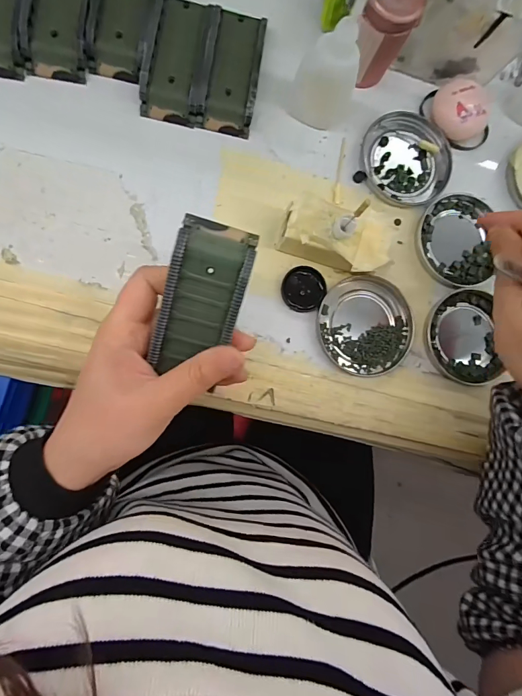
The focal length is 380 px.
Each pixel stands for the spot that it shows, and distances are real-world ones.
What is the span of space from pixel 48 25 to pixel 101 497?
341 millimetres

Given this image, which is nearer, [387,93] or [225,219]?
[225,219]

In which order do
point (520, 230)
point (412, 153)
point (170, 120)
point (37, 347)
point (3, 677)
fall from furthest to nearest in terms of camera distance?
1. point (412, 153)
2. point (170, 120)
3. point (37, 347)
4. point (520, 230)
5. point (3, 677)

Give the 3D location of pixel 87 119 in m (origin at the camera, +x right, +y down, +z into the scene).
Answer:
(-0.135, -0.177, 0.287)

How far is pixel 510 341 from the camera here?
0.243 m

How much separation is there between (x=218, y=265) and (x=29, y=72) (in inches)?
9.10

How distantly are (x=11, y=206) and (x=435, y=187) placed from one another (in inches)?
13.56

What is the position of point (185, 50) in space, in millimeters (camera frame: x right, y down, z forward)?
(-59, -232, 290)

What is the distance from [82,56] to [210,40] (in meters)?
0.097

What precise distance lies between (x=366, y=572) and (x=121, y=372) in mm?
180

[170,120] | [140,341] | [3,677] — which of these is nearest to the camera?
[3,677]

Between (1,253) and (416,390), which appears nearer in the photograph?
(1,253)

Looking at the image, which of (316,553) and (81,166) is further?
(81,166)

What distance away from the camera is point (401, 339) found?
31.5cm

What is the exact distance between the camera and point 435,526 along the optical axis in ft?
3.517

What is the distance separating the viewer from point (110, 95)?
290mm

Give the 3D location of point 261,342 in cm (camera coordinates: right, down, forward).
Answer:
(0.0, -0.4, 29.8)

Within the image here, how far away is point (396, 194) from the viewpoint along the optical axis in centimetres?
32.5

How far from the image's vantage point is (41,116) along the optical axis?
11.10 inches

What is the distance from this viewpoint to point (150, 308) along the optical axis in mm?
217

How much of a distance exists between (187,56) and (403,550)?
1.218 meters

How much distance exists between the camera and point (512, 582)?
11.05 inches

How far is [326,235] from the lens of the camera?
278 mm
